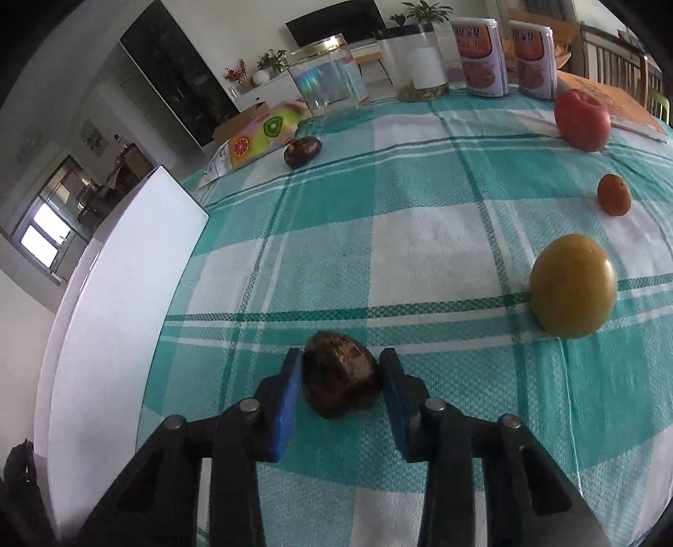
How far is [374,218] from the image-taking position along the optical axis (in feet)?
0.61

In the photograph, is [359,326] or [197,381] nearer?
[359,326]

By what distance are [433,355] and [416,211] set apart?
10.2 centimetres

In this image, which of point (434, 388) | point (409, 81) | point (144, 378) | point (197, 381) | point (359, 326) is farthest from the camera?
point (409, 81)

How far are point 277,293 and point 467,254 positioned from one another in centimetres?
13.1

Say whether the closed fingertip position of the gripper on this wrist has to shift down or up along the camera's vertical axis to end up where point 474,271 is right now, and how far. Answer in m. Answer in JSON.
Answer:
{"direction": "up", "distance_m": 0.047}

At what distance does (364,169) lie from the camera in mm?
224

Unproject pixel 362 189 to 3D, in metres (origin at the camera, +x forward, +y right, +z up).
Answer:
(0.208, 0.018, 0.085)

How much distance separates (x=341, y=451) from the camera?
113mm

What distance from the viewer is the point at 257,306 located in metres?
0.18

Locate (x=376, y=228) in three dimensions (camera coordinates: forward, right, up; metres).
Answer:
(0.179, 0.025, 0.043)

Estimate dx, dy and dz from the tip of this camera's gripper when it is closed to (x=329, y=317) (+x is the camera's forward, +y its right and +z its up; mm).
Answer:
(27, -8, 20)

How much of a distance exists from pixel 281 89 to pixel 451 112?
103.97 inches

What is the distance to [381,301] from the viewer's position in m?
0.15

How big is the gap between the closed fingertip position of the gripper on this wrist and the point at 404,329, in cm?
3.7

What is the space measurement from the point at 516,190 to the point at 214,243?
0.29 metres

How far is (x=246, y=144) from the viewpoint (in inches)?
12.68

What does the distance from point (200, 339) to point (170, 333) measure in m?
0.06

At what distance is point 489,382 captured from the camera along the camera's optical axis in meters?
0.10

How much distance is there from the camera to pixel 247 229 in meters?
0.24

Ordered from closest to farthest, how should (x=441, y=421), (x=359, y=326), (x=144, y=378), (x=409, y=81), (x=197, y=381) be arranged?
1. (x=441, y=421)
2. (x=359, y=326)
3. (x=197, y=381)
4. (x=144, y=378)
5. (x=409, y=81)

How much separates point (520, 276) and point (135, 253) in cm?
31.7

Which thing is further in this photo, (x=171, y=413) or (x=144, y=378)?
(x=144, y=378)

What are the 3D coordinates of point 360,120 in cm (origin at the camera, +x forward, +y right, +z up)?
(28.7, 2.5, 22.1)

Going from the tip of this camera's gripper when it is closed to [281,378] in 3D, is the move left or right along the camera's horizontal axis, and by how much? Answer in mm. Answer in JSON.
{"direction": "left", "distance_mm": 24}

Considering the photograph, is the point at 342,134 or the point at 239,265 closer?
the point at 239,265

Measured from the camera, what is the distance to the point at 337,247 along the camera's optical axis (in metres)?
0.18
